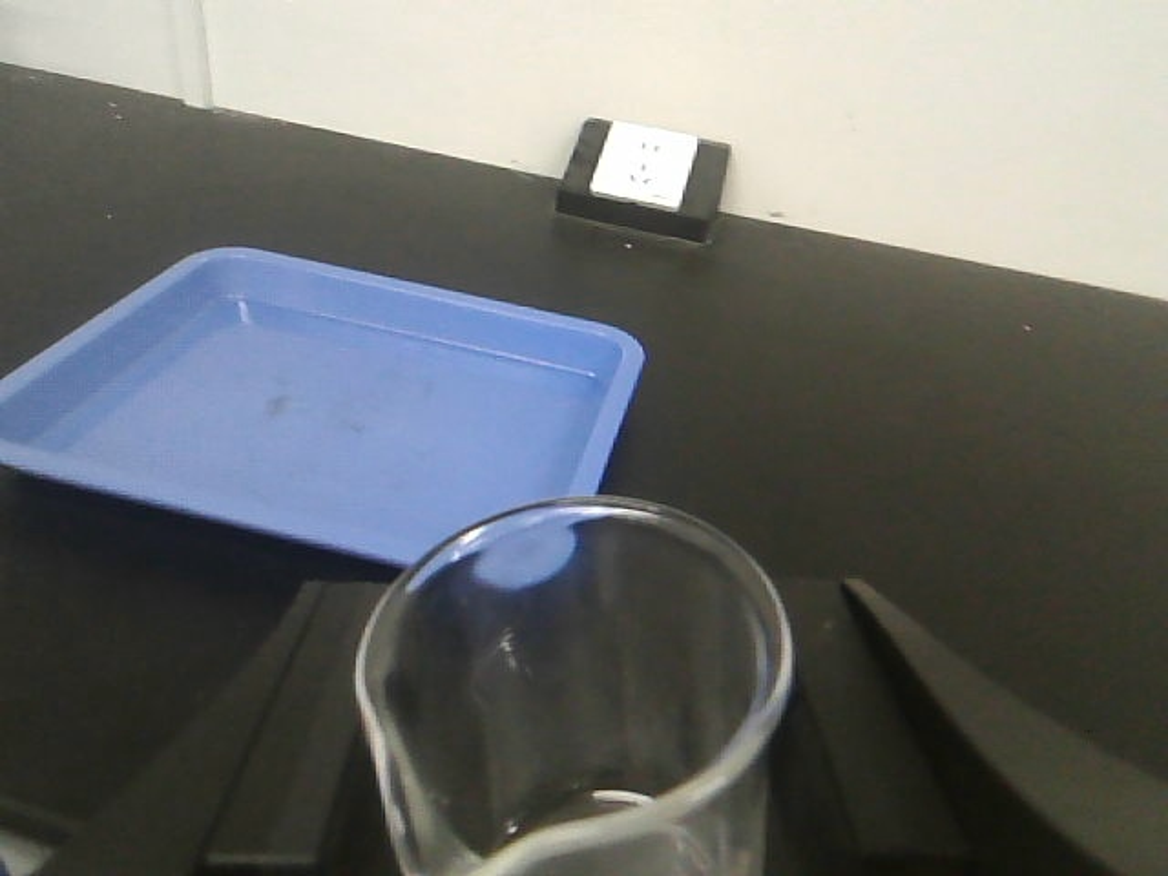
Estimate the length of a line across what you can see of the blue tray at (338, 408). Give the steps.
Actual size ~ 32.4 cm
Opposite edges: (53, 346), (602, 466)
Size in pixels = sqrt((602 - 53)**2 + (466 - 346)**2) = 562 px
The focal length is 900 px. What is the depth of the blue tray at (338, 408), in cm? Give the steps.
Depth = focal length * actual size / size in pixels = 900 * 32.4 / 562 = 51.9 cm
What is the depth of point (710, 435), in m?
0.581
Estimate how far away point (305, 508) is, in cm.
48.1
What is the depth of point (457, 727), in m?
0.115
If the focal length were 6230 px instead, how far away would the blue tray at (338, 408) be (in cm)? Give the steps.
Depth = focal length * actual size / size in pixels = 6230 * 32.4 / 562 = 359.2 cm
